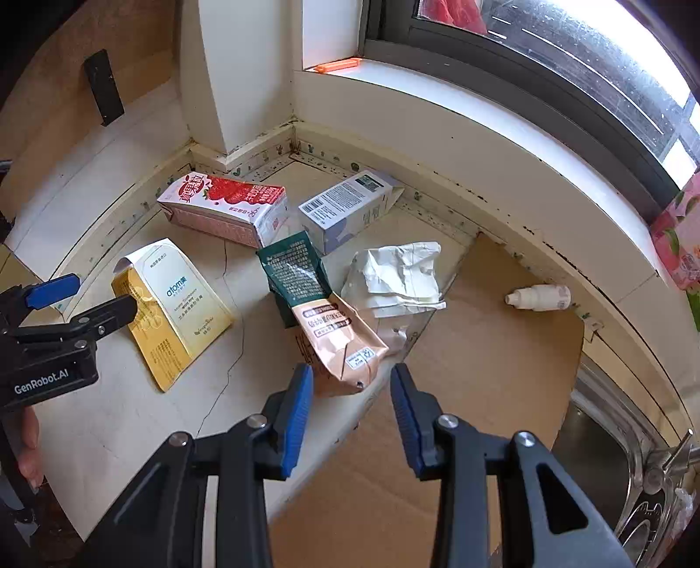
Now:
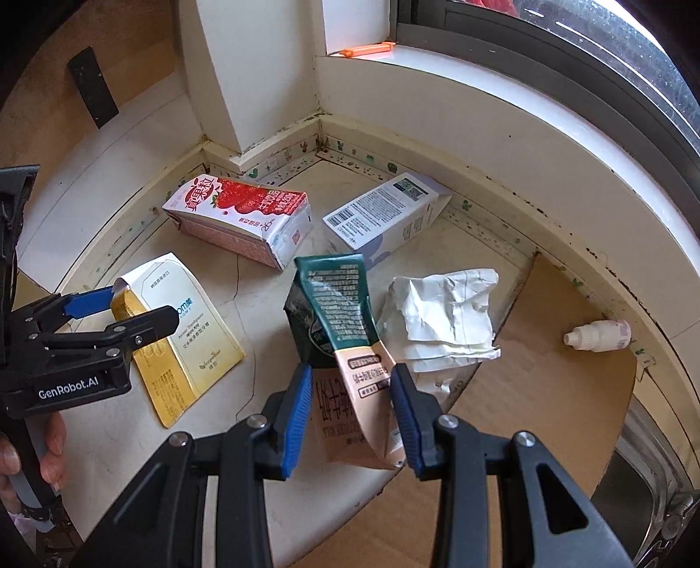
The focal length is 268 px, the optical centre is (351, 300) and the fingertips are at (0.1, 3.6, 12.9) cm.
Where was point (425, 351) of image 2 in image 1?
[382, 301]
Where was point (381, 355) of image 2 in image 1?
[338, 304]
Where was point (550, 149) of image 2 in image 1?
[486, 145]
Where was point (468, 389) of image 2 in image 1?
[422, 338]
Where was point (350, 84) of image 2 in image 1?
[320, 95]
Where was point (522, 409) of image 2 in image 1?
[473, 356]
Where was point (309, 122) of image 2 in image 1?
[285, 128]
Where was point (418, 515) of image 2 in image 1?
[392, 449]
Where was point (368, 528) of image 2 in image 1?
[348, 462]
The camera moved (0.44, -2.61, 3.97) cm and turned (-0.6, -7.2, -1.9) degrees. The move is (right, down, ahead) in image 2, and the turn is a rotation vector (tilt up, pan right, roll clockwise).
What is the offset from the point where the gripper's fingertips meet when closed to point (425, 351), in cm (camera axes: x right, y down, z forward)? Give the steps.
Match in image 1: (382, 301)
Lens distortion: small
Without the rotation = (382, 301) rotated by (0.6, 7.2, 1.9) degrees = (417, 300)
Shift in y = 300 − 351 = -51 px
Pixels from centre = 300 − 300 = 0 px
Depth = (focal length × move down − pixels from centre × move ahead) ÷ shift = (268 × (-2.61) − 0 × 3.97) ÷ (-51) = (-699.48 − 0) ÷ (-51) = -699.48 ÷ (-51) = 13.7 cm
Right of the camera = (x − centre x) × depth ÷ focal length = (425 − 351) × 13.7 ÷ 268 = 3.8 cm
Down from the camera = (y − centre y) × depth ÷ focal length = (351 − 300) × 13.7 ÷ 268 = 2.6 cm
Offset = (right, down, depth) − fingertips = (3.8, 2.6, 13.7) − (0.1, 3.6, 12.9) = (3.7, -1.0, 0.8) cm
Between the fingers? maybe
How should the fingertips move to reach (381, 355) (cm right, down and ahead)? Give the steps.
Match in image 1: (338, 304)
Lens distortion: small
Without the rotation = (338, 304) rotated by (0.6, 7.2, 1.9) degrees = (372, 301)
Shift in y = 301 − 355 = -54 px
Pixels from centre = 301 − 300 = 1 px
Depth = (focal length × move down − pixels from centre × move ahead) ÷ shift = (268 × (-2.61) − 1 × 3.97) ÷ (-54) = (-699.48 − 3.97) ÷ (-54) = -703.45 ÷ (-54) = 13.0 cm
Right of the camera = (x − centre x) × depth ÷ focal length = (381 − 351) × 13.0 ÷ 268 = 1.5 cm
Down from the camera = (y − centre y) × depth ÷ focal length = (355 − 300) × 13.0 ÷ 268 = 2.7 cm
Offset = (right, down, depth) − fingertips = (1.5, 2.7, 13.0) − (0.1, 3.6, 12.9) = (1.4, -0.9, 0.1) cm
Between the fingers? yes
